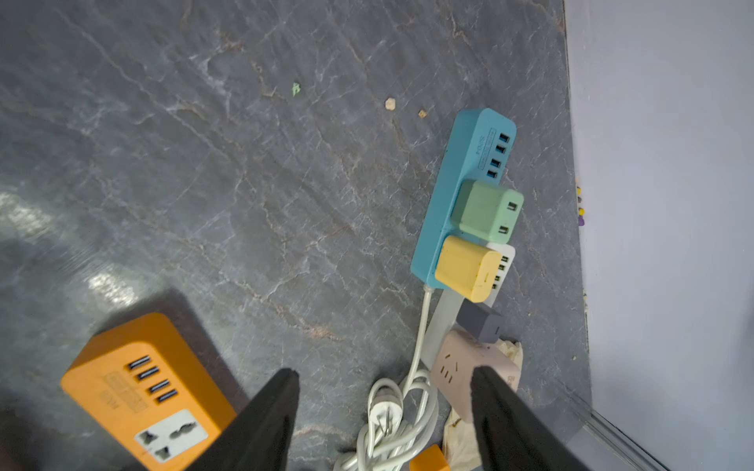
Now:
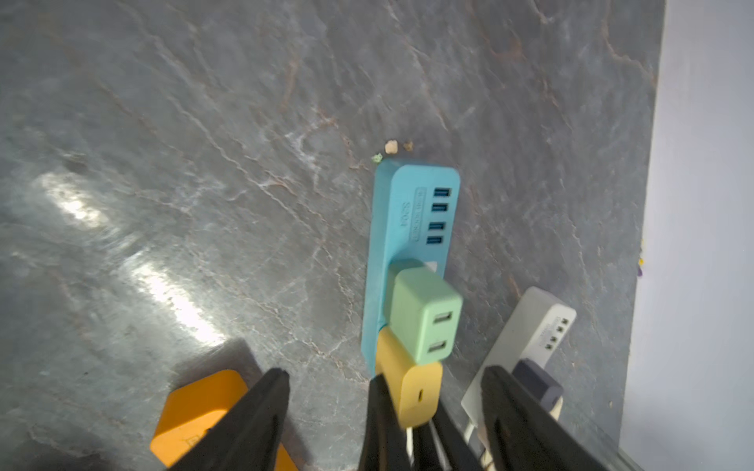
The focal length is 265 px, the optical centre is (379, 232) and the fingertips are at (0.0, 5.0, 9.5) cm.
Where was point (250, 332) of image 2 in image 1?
[175, 271]
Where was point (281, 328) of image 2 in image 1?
[210, 267]
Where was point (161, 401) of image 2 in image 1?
[80, 348]
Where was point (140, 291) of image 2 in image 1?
[42, 221]
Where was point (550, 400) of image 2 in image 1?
[493, 332]
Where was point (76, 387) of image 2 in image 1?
out of view
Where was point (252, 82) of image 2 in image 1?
[146, 1]
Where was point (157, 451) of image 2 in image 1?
[70, 389]
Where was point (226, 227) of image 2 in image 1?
[135, 153]
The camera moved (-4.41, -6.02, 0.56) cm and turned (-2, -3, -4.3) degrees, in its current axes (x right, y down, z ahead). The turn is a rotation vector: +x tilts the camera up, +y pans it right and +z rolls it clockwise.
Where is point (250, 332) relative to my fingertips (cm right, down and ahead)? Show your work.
Match in image 1: (175, 271)
Lens distortion: small
Corrected for the turn = (175, 271) rotated by (2, 3, 4.3) degrees = (195, 246)
Shift in y = 246 - 332 = -86 px
Pixels from centre = 246 - 232 = 14 px
Depth = (focal length * move down - pixels from centre * move ahead) / shift = (265 * (-6.02) - 14 * 0.56) / (-86) = (-1595.3 - 7.84) / (-86) = -1603.14 / (-86) = 18.6 cm
Right of the camera ≈ -9.1 cm
Down from the camera ≈ 6.6 cm
Offset = (right, down, depth) - fingertips = (-9.1, 6.6, 18.6) - (0.0, 5.0, 9.5) = (-9.1, 1.6, 9.1) cm
Between the fingers? no
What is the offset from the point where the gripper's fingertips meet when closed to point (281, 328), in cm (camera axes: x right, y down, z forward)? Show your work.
Match in image 1: (210, 267)
Lens distortion: small
Corrected for the turn = (210, 267) rotated by (2, 3, 4.3) degrees = (228, 245)
Shift in y = 245 - 328 = -83 px
Pixels from centre = 245 - 232 = 13 px
Depth = (focal length * move down - pixels from centre * move ahead) / shift = (265 * (-6.02) - 13 * 0.56) / (-83) = (-1595.3 - 7.28) / (-83) = -1602.58 / (-83) = 19.3 cm
Right of the camera ≈ -7.1 cm
Down from the camera ≈ 6.6 cm
Offset = (right, down, depth) - fingertips = (-7.1, 6.6, 19.3) - (0.0, 5.0, 9.5) = (-7.1, 1.6, 9.8) cm
Between the fingers? no
